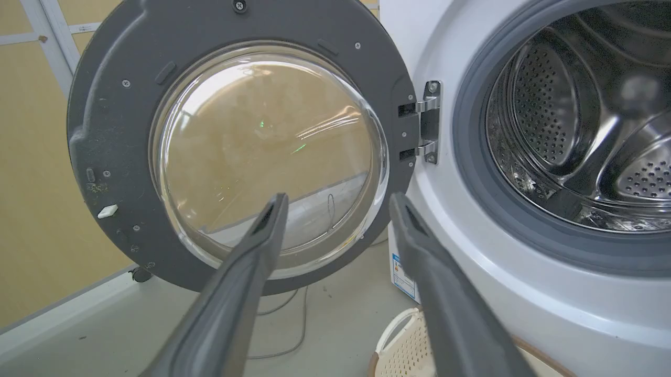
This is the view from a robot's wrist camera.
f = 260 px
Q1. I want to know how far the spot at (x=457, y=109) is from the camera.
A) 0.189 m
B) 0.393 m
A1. B

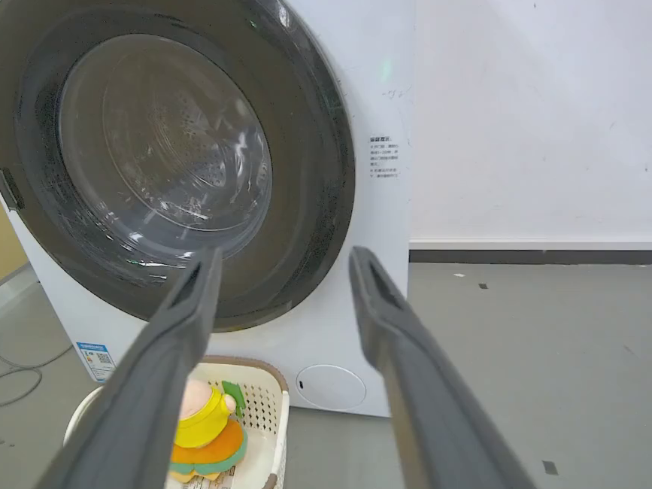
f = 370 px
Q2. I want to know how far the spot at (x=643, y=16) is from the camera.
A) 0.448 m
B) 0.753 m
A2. B

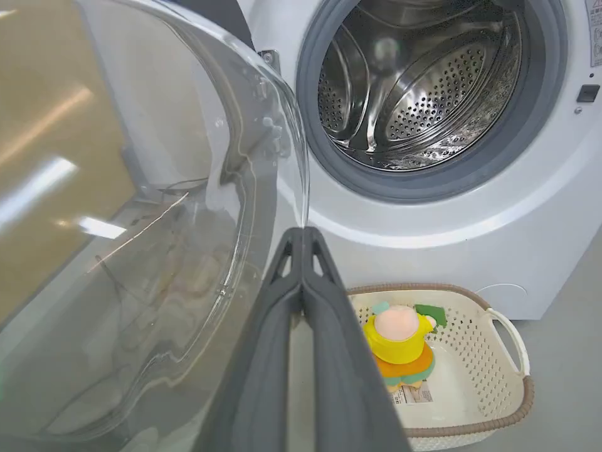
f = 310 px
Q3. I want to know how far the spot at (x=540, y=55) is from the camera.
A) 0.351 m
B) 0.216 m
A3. A

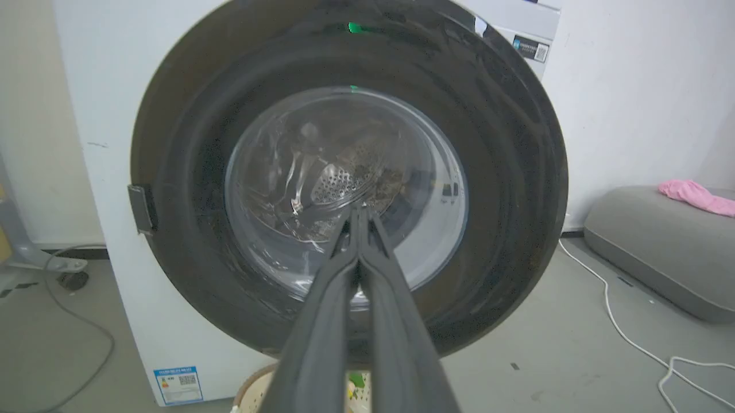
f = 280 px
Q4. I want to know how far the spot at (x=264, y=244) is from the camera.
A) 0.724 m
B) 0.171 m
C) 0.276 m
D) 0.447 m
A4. D

